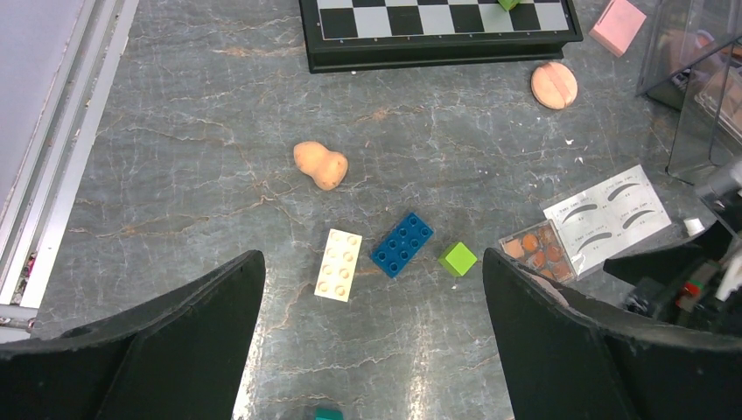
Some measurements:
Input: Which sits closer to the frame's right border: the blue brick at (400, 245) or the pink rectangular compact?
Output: The pink rectangular compact.
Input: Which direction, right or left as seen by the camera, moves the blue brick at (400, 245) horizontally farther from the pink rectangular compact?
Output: Left.
